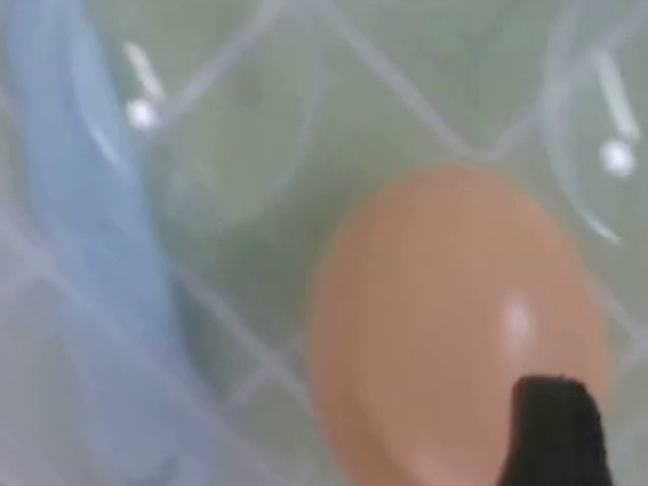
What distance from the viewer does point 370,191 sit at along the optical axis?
0.20 meters

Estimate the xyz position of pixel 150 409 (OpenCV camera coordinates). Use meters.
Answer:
(-0.030, 0.029, 0.208)

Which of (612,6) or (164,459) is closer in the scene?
(612,6)

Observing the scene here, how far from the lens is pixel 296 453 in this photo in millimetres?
212

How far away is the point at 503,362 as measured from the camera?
7.02 inches

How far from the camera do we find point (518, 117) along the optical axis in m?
0.20

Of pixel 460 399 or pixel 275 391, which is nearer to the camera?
pixel 460 399

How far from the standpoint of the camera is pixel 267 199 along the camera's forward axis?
203mm

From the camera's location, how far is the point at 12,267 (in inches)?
8.35

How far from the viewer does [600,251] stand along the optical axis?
197 mm

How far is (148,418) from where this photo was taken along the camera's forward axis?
8.22 inches

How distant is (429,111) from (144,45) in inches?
1.92

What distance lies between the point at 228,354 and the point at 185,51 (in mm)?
53

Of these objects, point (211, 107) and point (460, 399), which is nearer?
point (460, 399)

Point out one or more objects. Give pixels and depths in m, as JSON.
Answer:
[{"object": "pale blue clasp", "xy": [98, 228], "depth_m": 0.207}]

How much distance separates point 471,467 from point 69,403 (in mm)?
76

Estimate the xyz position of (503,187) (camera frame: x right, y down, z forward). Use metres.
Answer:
(0.029, -0.009, 0.193)

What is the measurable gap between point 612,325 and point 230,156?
7.1cm
